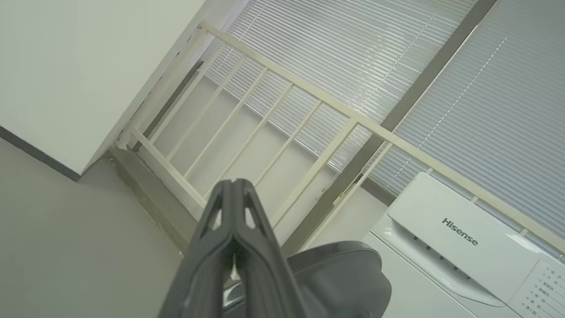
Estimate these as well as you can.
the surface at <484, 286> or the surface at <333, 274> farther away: The surface at <484, 286>
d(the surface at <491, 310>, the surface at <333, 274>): 361 millimeters
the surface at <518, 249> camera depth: 464 millimeters
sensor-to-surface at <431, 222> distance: 489 millimeters
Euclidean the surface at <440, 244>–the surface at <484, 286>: 71 millimeters
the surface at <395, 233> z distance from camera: 498 millimeters
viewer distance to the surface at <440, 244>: 478 millimeters
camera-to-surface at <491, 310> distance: 449 millimeters
